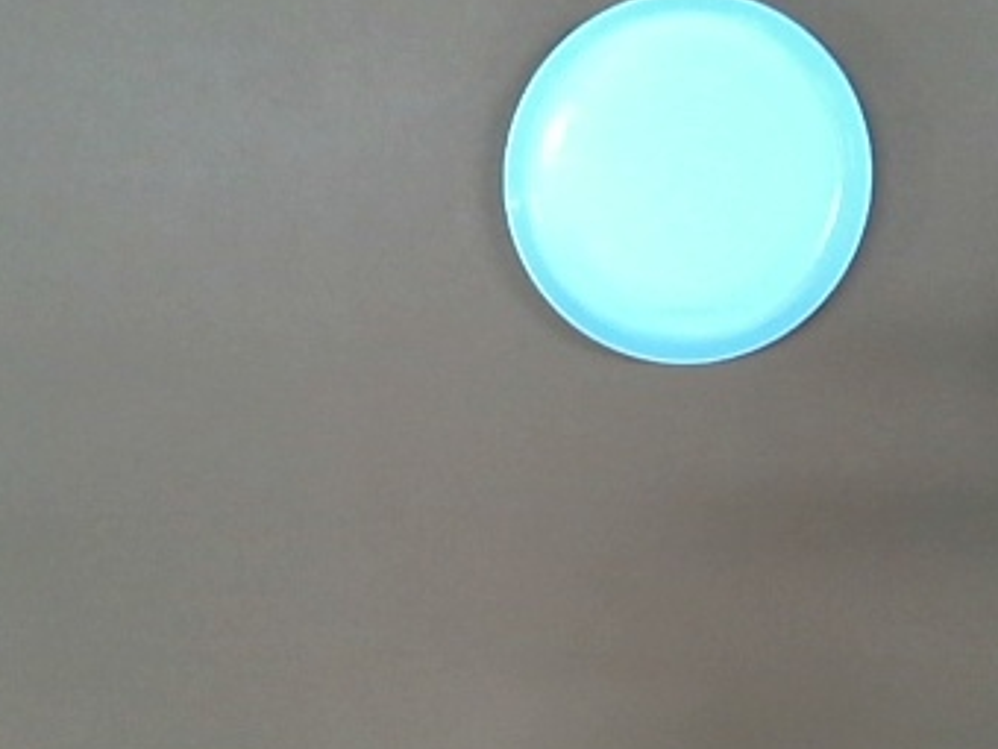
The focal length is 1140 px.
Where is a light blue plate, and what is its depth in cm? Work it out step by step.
Pixel: (691, 139)
Opposite edges: (506, 176), (870, 176)
Size in the image = 870 - 506 = 364 px
Physical size ≈ 18.4 cm
Distance from the camera = focal length · physical size / size in the image = 1140 · 18.4 / 364 = 57.6 cm
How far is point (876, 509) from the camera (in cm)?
62.4
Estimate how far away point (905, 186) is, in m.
0.590
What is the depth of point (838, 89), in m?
0.566
